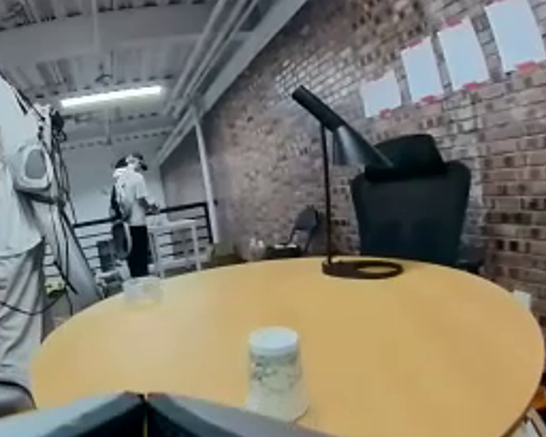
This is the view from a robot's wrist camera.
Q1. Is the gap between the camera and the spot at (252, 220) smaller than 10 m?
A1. yes

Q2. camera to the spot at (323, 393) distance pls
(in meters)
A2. 0.39 m

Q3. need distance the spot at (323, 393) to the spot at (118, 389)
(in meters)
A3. 0.28 m

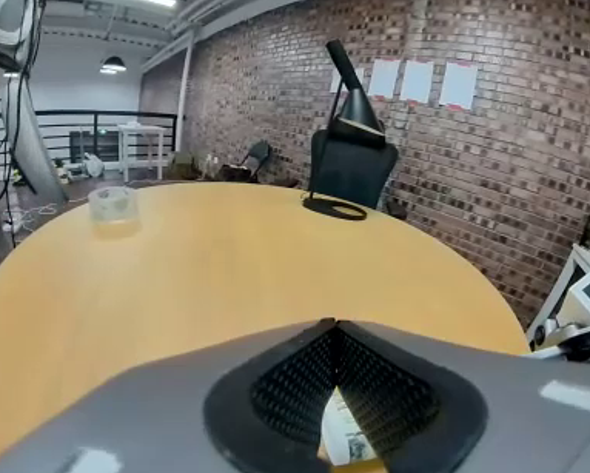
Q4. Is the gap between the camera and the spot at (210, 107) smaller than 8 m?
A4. yes

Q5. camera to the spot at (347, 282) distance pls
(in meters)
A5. 0.40 m

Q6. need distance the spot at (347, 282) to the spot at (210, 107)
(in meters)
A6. 3.83 m

